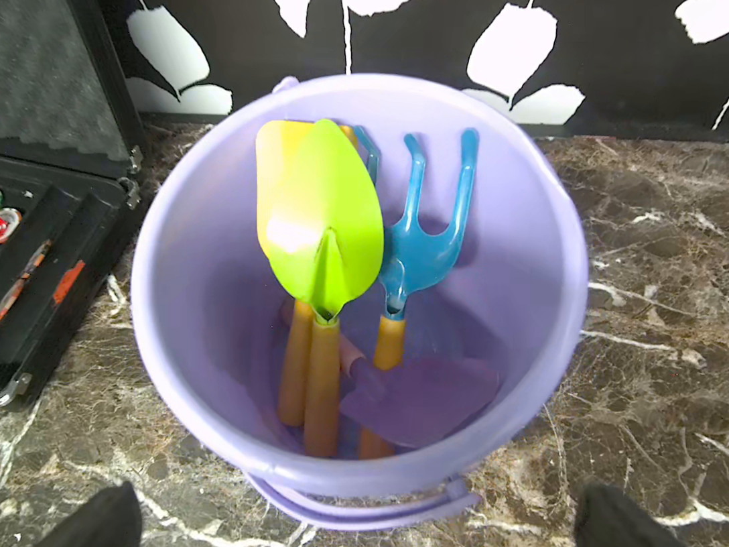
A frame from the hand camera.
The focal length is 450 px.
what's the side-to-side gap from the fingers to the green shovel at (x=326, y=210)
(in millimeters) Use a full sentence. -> Centering the tool tip on the green shovel at (x=326, y=210) calls for a sideways translation of 17 mm left.
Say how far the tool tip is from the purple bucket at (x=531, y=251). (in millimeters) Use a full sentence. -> Measured from the fingertips, the purple bucket at (x=531, y=251) is 179 mm away.
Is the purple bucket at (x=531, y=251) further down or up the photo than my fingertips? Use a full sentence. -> In the photo, the purple bucket at (x=531, y=251) appears further up.
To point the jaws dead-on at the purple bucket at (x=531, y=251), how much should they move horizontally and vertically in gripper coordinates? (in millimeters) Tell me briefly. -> Shift 93 mm right and 21 mm down.
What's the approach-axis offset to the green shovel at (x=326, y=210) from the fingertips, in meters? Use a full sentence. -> In the pointing direction, the distance still to close between the jaws and the green shovel at (x=326, y=210) is 0.182 m.
